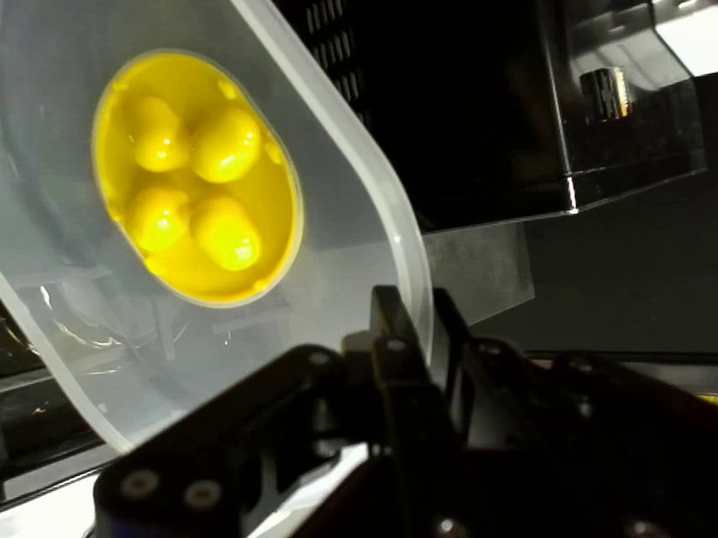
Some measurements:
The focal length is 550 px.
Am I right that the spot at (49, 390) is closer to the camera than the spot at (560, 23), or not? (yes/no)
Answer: Yes.
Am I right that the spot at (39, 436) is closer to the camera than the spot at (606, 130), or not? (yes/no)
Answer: Yes.
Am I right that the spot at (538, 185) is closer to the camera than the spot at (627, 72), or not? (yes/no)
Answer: Yes.
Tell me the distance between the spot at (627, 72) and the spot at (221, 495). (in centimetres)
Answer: 66.0
